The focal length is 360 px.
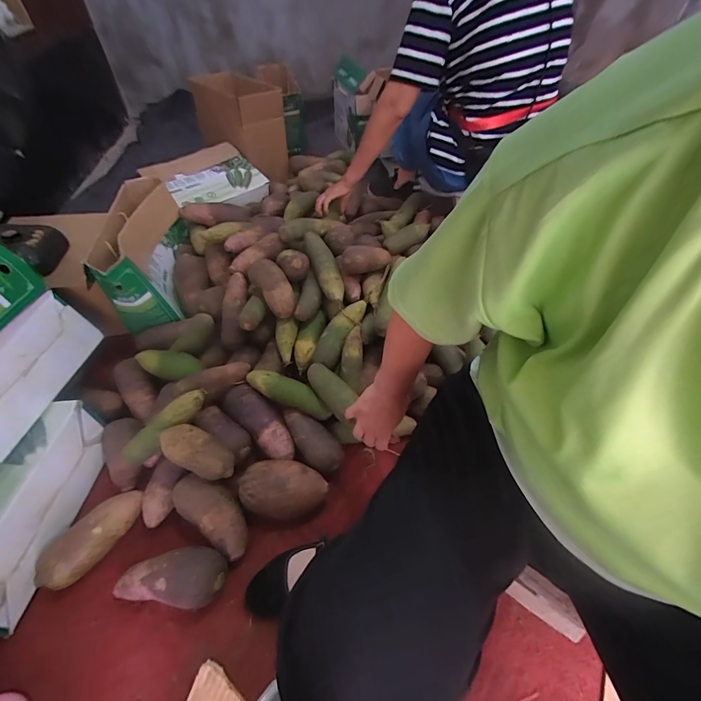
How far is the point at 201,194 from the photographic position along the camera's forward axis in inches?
48.85

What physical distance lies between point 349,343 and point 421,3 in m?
0.75

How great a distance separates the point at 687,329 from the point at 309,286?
29.64 inches

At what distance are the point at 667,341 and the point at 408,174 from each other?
4.452 ft

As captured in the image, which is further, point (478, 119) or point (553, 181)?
point (478, 119)

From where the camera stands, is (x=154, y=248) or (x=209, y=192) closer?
(x=154, y=248)

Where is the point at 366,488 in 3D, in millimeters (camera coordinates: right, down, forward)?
(31, 270, 709)

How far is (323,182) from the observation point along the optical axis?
1.34 m

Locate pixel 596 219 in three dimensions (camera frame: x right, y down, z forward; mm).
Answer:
(127, -67, 186)

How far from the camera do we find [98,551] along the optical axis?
0.61 meters

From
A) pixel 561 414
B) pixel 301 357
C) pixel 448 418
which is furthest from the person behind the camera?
pixel 301 357

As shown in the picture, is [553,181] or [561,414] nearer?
[553,181]

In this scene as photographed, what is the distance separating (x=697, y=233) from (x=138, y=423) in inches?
34.34

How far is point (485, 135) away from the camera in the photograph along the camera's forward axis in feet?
3.11

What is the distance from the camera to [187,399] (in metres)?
0.69

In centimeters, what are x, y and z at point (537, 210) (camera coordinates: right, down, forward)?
(10.4, -7.8, 20.1)

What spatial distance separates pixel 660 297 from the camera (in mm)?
167

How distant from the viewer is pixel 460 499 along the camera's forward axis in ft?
1.13

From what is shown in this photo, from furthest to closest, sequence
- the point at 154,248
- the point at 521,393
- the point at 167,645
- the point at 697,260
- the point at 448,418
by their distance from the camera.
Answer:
the point at 154,248
the point at 167,645
the point at 448,418
the point at 521,393
the point at 697,260

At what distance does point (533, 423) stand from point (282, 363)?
26.12 inches

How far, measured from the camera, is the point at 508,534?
32.9 centimetres

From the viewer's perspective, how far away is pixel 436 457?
392mm

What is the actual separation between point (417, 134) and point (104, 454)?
3.634ft
